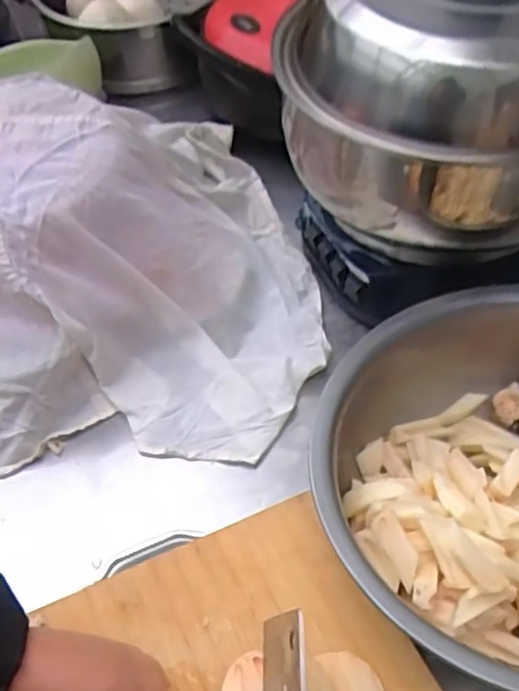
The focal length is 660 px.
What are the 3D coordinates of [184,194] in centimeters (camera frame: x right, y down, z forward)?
(-8.6, -15.4, 78.3)

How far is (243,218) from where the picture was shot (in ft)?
2.834

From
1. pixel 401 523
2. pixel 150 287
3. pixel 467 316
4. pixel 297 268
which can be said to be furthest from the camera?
pixel 297 268

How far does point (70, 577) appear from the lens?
1.930ft

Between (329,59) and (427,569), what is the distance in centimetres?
45.5

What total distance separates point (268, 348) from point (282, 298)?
3.11 inches

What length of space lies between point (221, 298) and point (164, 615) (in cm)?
36.0

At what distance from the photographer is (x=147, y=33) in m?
1.062

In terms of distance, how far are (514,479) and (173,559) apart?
292mm

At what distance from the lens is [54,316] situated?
2.140 feet

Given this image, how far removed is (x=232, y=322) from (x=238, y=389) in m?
0.087

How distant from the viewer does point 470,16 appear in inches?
23.32

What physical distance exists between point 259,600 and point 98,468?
22.6cm

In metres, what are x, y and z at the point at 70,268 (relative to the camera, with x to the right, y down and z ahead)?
(-0.185, -0.066, 0.663)

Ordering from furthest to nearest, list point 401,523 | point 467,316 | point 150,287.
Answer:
point 150,287 > point 467,316 > point 401,523

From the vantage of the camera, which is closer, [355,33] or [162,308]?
[355,33]

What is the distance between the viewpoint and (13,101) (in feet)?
2.473

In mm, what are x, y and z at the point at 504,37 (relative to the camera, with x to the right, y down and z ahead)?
(184, -222, 590)

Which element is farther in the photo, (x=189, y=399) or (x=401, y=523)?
(x=189, y=399)

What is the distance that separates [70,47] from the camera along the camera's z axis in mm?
1034

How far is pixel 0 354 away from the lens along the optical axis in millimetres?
655

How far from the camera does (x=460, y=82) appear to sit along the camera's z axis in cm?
62.4

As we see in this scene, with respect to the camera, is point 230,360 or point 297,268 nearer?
point 230,360
